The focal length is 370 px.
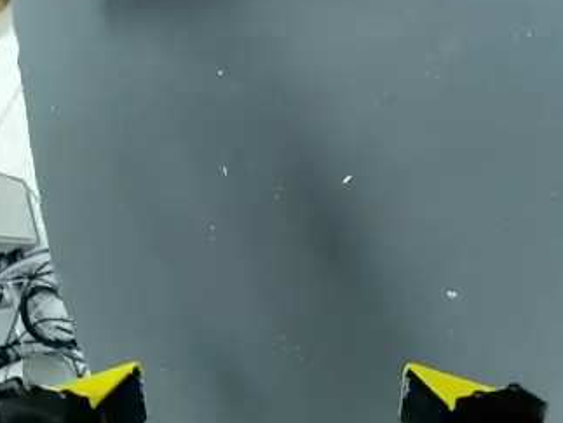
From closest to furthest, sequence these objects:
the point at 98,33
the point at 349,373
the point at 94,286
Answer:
the point at 349,373
the point at 94,286
the point at 98,33

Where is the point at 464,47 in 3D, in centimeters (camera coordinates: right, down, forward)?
(13.6, -12.2, 22.8)

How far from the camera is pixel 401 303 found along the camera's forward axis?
8.28 inches

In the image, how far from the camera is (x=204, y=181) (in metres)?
0.231

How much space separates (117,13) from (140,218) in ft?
0.610

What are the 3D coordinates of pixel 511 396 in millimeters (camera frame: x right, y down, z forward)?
(52, 40, 62)

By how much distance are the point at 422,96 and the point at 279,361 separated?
7.70 inches

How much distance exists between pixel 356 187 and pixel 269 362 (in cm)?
12.1

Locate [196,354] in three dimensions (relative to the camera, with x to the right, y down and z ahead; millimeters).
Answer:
(-54, 91, 217)

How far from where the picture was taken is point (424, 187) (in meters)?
0.218

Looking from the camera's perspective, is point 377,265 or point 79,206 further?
point 79,206

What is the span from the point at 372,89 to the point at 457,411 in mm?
207

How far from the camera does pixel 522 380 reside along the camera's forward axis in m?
0.195

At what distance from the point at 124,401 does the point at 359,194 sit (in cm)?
17.5

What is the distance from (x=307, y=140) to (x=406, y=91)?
77 mm

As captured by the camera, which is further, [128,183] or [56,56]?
[56,56]

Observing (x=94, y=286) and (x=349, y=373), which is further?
(x=94, y=286)

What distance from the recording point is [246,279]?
22.1 cm

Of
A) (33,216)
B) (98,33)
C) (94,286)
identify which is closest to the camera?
(94,286)

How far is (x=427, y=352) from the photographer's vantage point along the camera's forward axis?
0.672 feet

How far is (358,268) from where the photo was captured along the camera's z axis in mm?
216

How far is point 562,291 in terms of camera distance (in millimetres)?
200

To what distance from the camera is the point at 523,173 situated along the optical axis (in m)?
0.213
